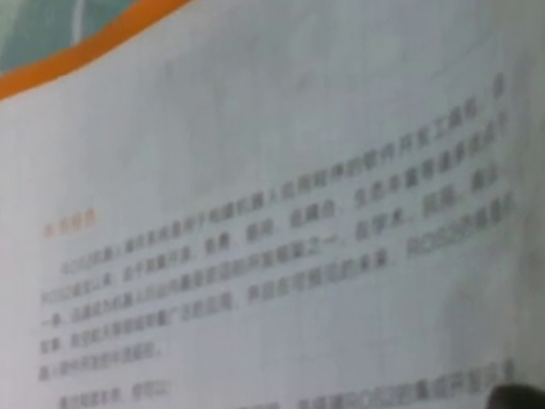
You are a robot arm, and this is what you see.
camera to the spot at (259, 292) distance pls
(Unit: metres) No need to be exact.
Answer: 0.18
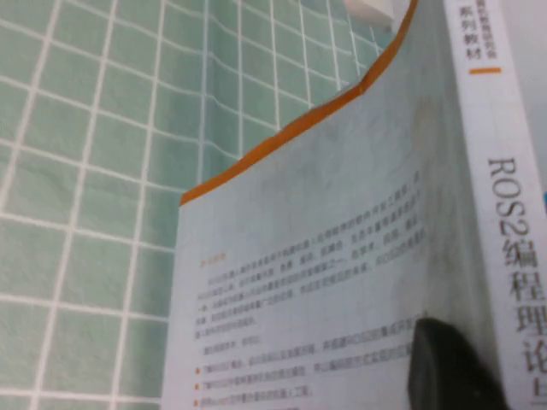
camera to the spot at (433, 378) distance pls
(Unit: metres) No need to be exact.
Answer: 0.09
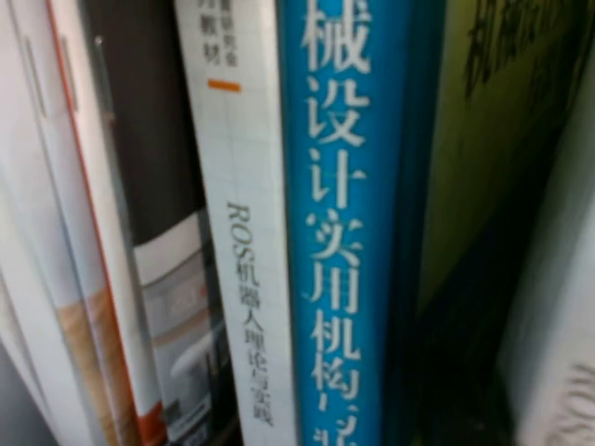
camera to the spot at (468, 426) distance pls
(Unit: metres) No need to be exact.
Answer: 0.08
